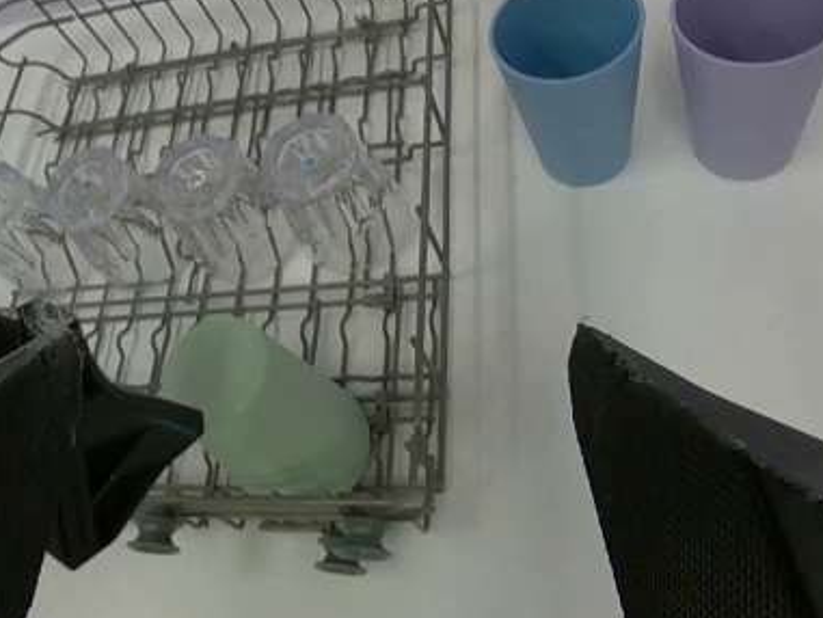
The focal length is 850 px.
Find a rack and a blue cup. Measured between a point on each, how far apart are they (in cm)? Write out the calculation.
Rack: at (271, 31), depth ≈ 74.8 cm
Blue cup: at (567, 33), depth ≈ 53.5 cm
Difference in the image plane ≈ 20.9 cm
Depth difference = 74.8 − 53.5 = 21.3 cm
Distance = √(difference in the image plane² + depth difference²) = √(20.9² + 21.3²) = 29.8 cm
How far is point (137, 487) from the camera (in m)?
0.330
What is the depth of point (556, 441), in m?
0.490
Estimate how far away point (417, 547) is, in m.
0.486
